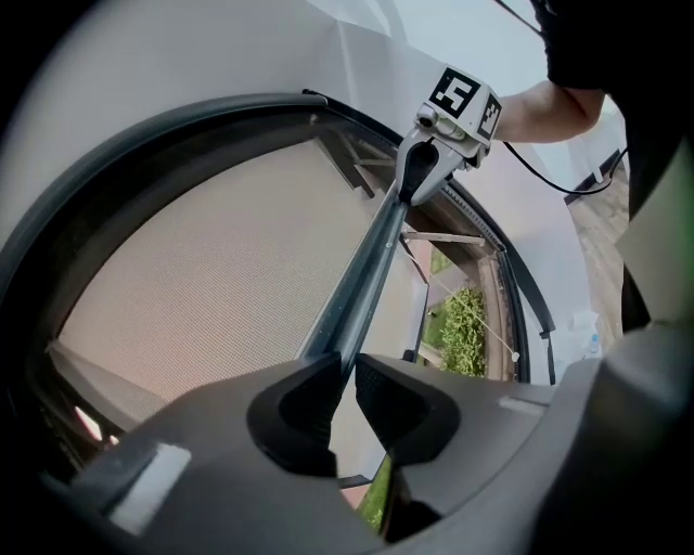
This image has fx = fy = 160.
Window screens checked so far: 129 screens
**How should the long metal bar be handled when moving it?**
Hold it firmly at both ends and move it slowly and evenly so it doesn't twist or jam.

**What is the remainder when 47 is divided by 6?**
The remainder is 5, because 6 times 7 is 42 and 47 minus 42 is 5.

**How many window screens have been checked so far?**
So far, 129 screens have been checked.

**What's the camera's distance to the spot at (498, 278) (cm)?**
43.5

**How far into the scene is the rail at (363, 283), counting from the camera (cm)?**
13.5

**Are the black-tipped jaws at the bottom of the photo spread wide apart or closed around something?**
They are closed around a long, thin bar.

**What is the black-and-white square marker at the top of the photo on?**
The white gripper device

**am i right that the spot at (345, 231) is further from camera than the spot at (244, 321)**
yes

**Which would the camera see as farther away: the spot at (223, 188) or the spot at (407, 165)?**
spot at (223, 188)

